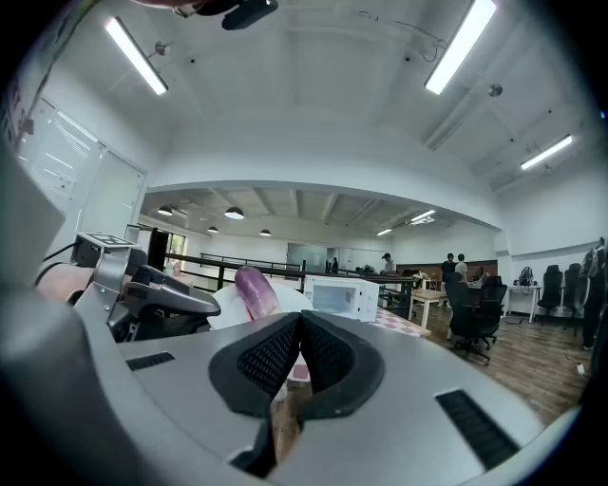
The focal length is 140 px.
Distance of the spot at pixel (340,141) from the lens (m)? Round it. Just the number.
1.8
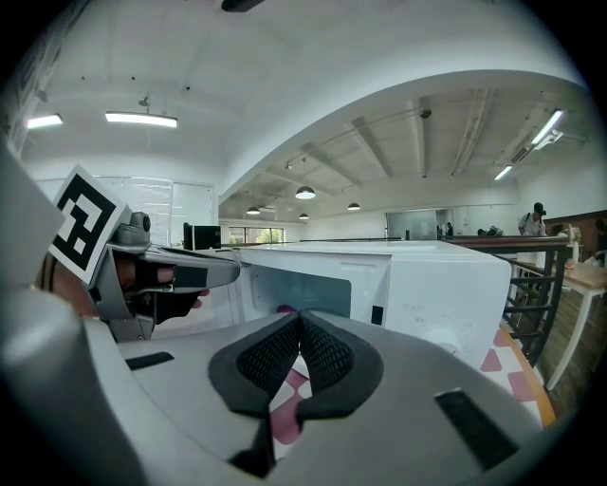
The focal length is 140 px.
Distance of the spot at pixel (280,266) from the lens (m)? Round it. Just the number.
0.2
